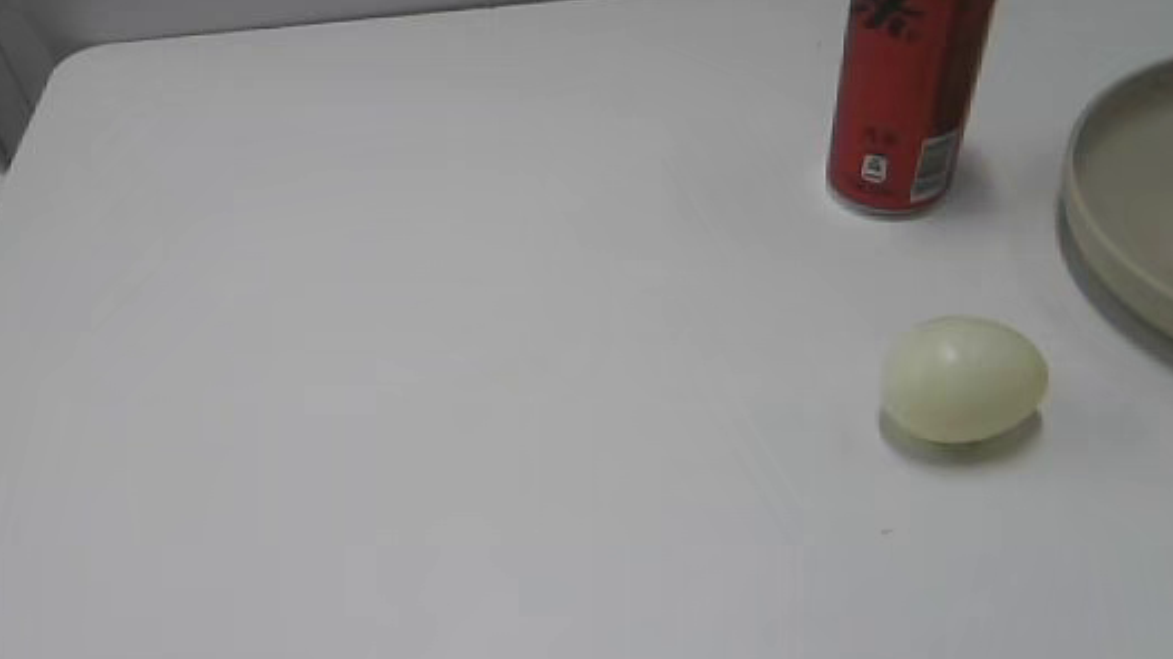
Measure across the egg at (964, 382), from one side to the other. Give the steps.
True span ≈ 4.4 cm
Edge pixels: (964, 317), (964, 441)
Apparent span = 441 - 317 = 124 px
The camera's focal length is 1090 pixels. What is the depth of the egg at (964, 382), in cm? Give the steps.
Depth = focal length * true span / apparent span = 1090 * 4.4 / 124 = 38.7 cm
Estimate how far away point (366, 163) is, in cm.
54.2
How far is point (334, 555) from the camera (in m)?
0.39
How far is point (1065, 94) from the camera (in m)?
0.53
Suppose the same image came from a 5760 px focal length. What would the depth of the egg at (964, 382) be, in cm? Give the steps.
Depth = focal length * true span / apparent span = 5760 * 4.4 / 124 = 204.4 cm
